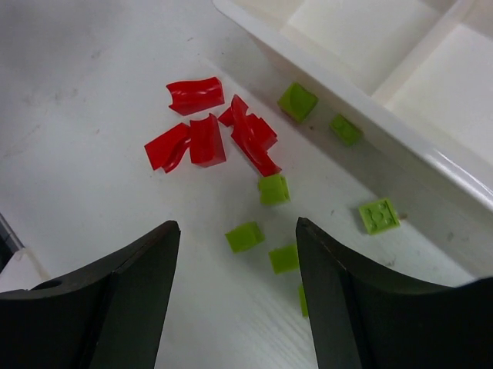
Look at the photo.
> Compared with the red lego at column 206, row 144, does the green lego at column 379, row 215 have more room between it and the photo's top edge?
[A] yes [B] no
A
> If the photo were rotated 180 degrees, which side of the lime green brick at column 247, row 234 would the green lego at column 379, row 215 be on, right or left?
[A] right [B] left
B
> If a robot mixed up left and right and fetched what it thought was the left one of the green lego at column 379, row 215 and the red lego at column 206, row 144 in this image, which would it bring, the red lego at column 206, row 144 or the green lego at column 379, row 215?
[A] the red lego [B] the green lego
B
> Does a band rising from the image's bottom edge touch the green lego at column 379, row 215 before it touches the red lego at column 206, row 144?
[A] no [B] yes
B
